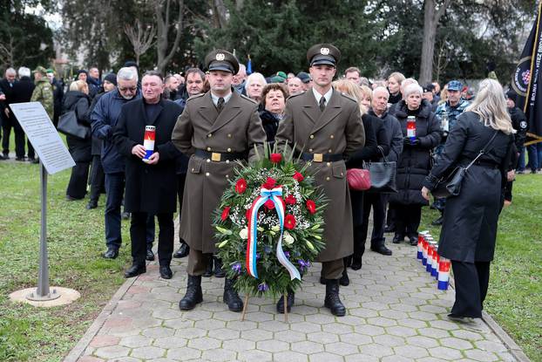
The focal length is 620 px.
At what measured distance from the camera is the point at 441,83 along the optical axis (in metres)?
34.1

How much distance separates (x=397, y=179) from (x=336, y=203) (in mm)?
3010

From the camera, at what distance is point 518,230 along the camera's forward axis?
973 centimetres

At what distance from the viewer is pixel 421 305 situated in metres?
6.04

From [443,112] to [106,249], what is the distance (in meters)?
5.43

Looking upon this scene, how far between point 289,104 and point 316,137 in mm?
408

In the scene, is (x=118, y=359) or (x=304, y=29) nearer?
(x=118, y=359)

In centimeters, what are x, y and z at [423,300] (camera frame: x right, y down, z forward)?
(153, 120, 621)

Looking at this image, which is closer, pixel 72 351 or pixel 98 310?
pixel 72 351

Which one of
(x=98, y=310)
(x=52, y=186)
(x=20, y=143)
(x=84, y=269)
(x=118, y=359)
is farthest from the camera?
(x=20, y=143)

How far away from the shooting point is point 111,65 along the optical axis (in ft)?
132

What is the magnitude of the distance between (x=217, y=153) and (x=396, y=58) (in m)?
28.4

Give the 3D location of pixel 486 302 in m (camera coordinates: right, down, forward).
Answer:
(2.18, 1.22, 6.23)

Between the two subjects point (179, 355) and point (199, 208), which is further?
point (199, 208)

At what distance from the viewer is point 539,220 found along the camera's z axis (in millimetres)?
10617

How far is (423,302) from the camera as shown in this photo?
615 cm

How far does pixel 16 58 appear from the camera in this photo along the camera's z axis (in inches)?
1594

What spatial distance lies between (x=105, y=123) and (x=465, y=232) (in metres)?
4.33

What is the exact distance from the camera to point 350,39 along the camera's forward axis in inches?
868

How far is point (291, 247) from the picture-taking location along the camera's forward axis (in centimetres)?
525

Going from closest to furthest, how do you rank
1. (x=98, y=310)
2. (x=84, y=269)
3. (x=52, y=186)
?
(x=98, y=310) → (x=84, y=269) → (x=52, y=186)

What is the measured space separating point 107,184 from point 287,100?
2708 mm

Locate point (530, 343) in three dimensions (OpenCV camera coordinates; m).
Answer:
(2.21, 1.38, 5.27)
